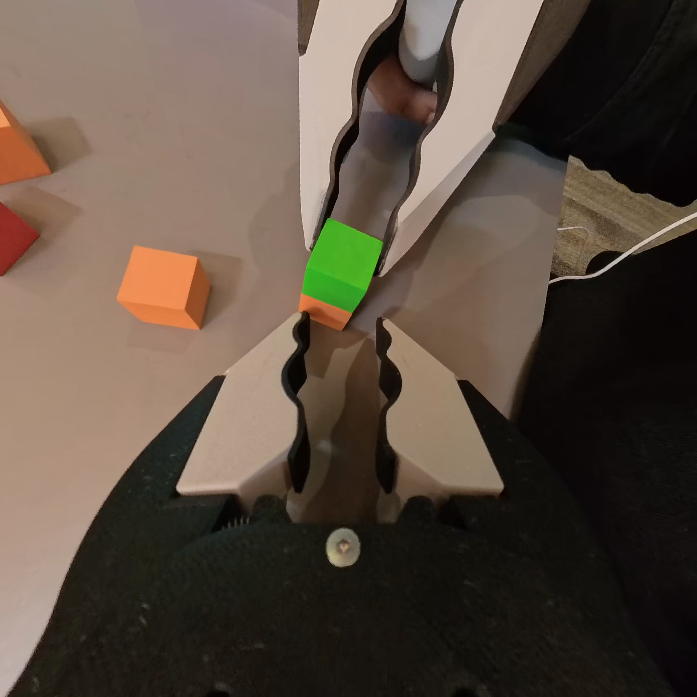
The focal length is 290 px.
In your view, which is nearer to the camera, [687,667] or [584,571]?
[584,571]

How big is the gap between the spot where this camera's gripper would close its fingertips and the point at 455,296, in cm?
7.8

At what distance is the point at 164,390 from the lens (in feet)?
0.441

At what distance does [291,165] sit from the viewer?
0.600 feet

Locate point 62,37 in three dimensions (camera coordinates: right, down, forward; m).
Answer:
(-0.165, -0.179, 0.169)

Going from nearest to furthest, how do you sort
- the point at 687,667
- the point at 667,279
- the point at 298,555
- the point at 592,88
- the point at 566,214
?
the point at 298,555
the point at 687,667
the point at 667,279
the point at 592,88
the point at 566,214

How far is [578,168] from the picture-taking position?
1480mm

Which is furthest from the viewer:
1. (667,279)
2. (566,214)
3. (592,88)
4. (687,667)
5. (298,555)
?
(566,214)

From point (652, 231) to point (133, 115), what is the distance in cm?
211.5

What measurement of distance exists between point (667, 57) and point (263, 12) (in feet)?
0.846

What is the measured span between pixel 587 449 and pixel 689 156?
0.235 m

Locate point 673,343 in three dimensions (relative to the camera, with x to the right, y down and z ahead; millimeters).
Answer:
(144, -2, 130)

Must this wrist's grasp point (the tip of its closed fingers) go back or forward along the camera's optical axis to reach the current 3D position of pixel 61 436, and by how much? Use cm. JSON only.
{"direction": "back", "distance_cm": 3.2}

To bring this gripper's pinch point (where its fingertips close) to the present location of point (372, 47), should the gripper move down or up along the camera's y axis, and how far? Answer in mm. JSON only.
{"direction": "up", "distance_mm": 90}

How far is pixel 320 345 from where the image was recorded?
0.157 m

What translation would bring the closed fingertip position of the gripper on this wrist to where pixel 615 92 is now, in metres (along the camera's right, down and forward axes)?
(0.165, -0.144, 0.028)

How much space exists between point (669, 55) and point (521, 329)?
16.9cm

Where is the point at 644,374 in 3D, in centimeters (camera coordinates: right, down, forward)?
(13.2, 1.2, 13.0)

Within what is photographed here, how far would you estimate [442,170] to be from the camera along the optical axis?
10.8cm

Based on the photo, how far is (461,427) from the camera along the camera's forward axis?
0.254 feet

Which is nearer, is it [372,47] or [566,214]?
[372,47]

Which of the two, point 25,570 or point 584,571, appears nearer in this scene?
point 584,571

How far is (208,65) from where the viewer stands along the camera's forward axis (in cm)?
18.8

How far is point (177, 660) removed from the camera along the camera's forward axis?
1.53 inches

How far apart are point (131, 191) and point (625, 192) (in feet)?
7.082

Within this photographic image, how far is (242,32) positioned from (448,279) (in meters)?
0.222

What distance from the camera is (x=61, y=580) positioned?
10.9 centimetres
